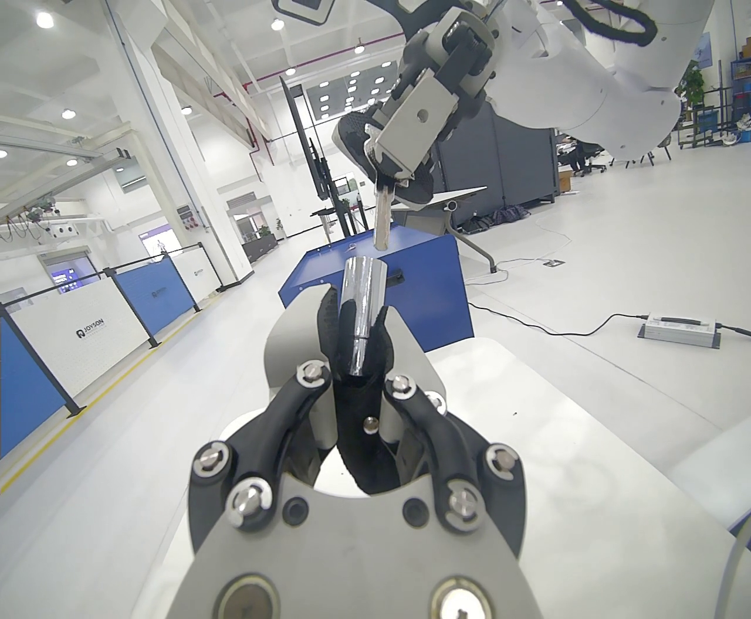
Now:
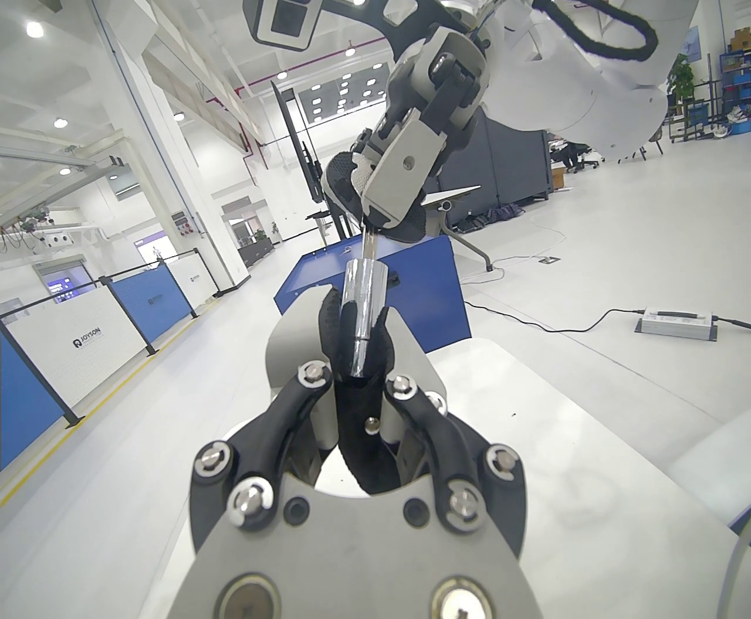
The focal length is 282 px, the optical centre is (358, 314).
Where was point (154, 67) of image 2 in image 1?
[163, 61]
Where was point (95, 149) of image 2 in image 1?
[102, 141]
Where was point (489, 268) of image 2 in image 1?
[493, 270]
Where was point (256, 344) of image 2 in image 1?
[257, 340]
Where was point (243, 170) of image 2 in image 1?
[249, 166]
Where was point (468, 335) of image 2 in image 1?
[471, 335]
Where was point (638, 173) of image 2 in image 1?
[645, 179]
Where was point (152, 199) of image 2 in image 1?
[158, 192]
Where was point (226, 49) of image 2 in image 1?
[235, 44]
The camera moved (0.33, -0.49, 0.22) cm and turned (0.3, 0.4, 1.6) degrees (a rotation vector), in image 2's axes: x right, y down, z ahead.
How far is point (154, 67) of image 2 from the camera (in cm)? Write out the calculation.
In image 1: (163, 61)
Lens distortion: too large to triangulate
Depth ~ 434.2 cm
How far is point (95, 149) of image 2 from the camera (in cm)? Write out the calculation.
In image 1: (102, 141)
Lens distortion: too large to triangulate
Depth ~ 443.2 cm
